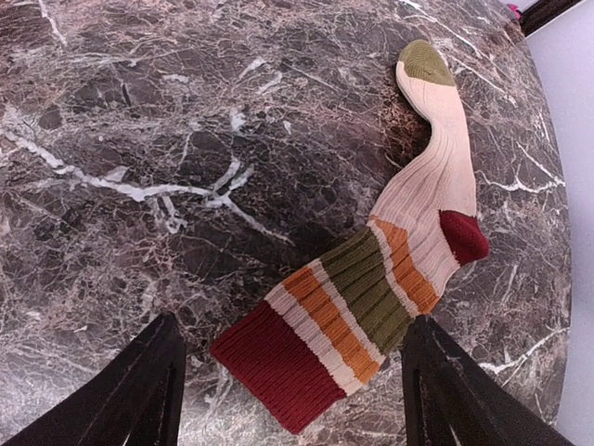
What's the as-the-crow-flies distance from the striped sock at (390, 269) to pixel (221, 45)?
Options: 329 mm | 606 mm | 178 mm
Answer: 178 mm
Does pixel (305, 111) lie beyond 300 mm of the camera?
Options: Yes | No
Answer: No
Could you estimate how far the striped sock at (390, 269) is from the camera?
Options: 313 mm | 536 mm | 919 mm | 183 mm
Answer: 183 mm
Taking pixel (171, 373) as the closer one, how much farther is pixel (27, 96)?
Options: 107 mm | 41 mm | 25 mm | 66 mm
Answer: 66 mm
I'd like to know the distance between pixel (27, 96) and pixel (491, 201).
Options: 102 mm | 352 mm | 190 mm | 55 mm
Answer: 352 mm
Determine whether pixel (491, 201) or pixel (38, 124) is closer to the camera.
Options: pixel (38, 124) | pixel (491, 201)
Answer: pixel (38, 124)
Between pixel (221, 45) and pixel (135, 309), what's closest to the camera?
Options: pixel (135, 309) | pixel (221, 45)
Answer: pixel (135, 309)
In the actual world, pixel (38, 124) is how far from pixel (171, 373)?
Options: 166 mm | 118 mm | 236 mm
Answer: 166 mm
